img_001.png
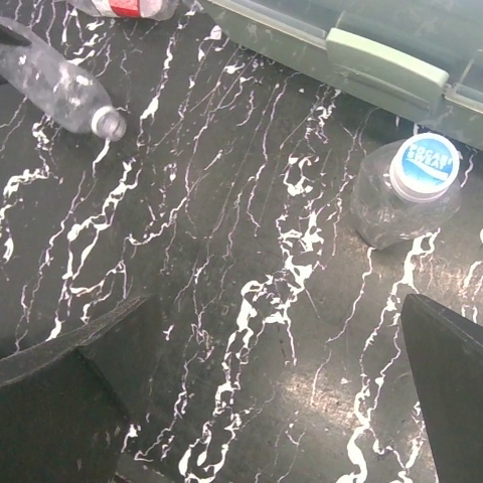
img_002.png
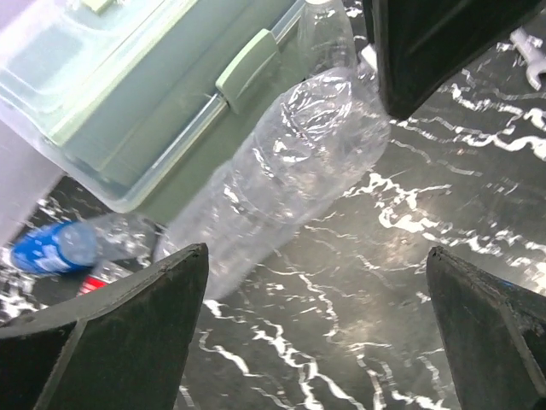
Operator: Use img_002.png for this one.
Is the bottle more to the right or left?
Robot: left
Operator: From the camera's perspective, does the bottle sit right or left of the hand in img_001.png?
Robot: left
